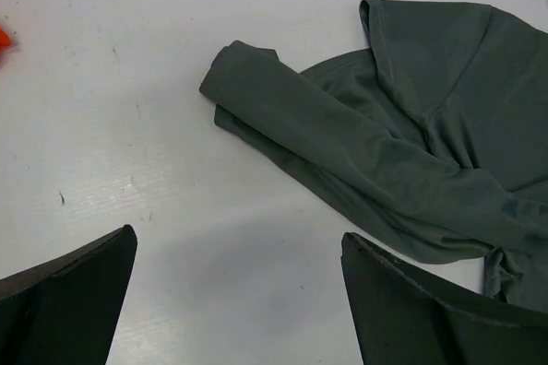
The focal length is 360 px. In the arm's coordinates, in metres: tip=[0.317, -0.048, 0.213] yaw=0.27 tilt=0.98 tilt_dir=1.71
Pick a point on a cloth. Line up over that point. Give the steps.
Cloth: pixel (415, 133)
Where the gripper would land: (206, 232)
Offset right in the picture ≈ 0.224 m
Offset up in the picture ≈ 0.110 m
Picture right, in the arm's axes = (cos(yaw), sin(yaw)) = (cos(0.27), sin(0.27)) = (0.964, 0.267)
Picture up, in the arm's axes = (-sin(yaw), cos(yaw)) = (-0.267, 0.964)
Move = offset right × picture right + offset up × picture up = 0.224 × (0.964, 0.267) + 0.110 × (-0.267, 0.964) = (0.187, 0.166) m
Goal = tip + move = (0.317, -0.048) + (0.187, 0.166) = (0.504, 0.118) m
Length of the move = √(0.187² + 0.166²) = 0.250 m
Lined up already (within 0.02 m)? 0.250 ≥ 0.02, so no
